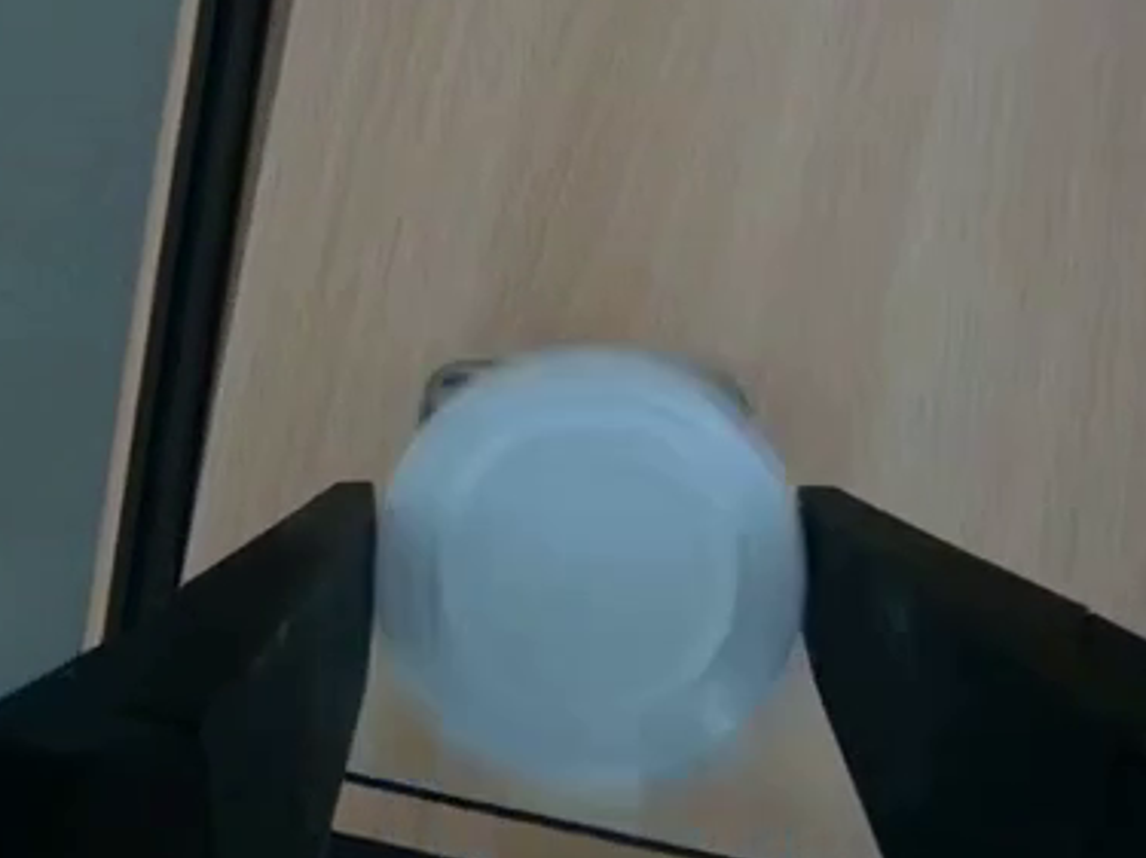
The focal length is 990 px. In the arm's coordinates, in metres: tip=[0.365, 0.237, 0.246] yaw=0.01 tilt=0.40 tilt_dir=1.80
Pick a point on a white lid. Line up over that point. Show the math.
White lid: at (591, 551)
Where the gripper would land: (591, 533)
Error right in the picture: about 0.000 m
Error up in the picture: about -0.001 m
Picture right, in the arm's axes = (cos(yaw), sin(yaw)) = (cos(0.01), sin(0.01)) = (1.000, 0.010)
Picture up, in the arm's axes = (-sin(yaw), cos(yaw)) = (-0.010, 1.000)
Move = error right * picture right + error up * picture up = 0.000 * (1.000, 0.010) + (-0.001) * (-0.010, 1.000) = (0.000, -0.001) m
Goal = tip + move = (0.365, 0.237) + (0.000, -0.001) = (0.365, 0.236) m
Distance to move = sqrt(0.000^2 + (-0.001)^2) = 0.001 m
Lined up before the move (within 0.02 m)? 0.001 < 0.02, so yes
